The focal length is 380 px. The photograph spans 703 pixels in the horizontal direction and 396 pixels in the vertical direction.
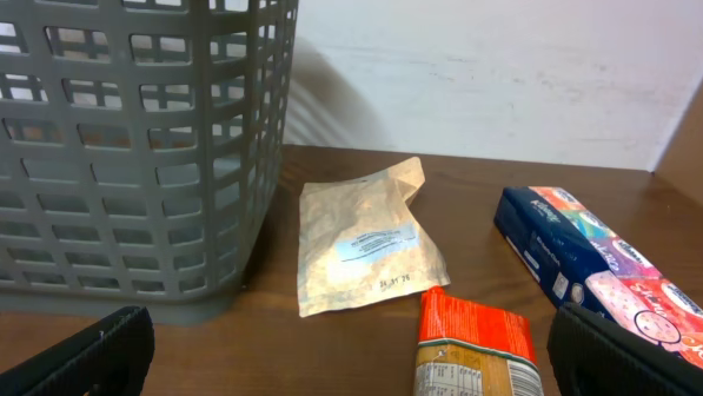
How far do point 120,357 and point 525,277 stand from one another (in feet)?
1.260

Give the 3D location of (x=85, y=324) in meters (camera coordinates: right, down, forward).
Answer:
(-0.203, 0.097, 0.288)

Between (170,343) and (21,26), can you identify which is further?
(21,26)

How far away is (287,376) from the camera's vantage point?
0.271m

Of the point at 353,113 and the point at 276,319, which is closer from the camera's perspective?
the point at 276,319

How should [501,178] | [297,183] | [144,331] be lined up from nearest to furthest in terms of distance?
[144,331] → [297,183] → [501,178]

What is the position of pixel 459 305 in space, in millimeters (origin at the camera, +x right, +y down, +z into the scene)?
(86, 86, 304)

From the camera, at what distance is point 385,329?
0.315 meters

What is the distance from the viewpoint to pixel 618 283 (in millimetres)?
300

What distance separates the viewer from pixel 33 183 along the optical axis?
0.209m

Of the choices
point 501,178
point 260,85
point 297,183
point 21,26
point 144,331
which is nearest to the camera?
point 144,331

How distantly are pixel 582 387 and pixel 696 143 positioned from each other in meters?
0.719

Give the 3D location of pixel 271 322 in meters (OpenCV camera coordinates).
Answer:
(-0.065, 0.101, 0.311)

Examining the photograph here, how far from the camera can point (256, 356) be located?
11.13 inches

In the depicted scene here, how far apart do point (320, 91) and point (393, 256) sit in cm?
33.2

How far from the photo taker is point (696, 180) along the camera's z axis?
57.6 centimetres

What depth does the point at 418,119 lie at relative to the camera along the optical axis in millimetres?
604

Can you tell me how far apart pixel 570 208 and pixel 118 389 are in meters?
0.432

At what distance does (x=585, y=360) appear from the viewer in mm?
64

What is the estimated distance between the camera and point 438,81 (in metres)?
0.574

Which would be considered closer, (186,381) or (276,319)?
(186,381)

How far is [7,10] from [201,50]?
3.02 inches

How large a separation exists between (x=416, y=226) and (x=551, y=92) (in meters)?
0.388
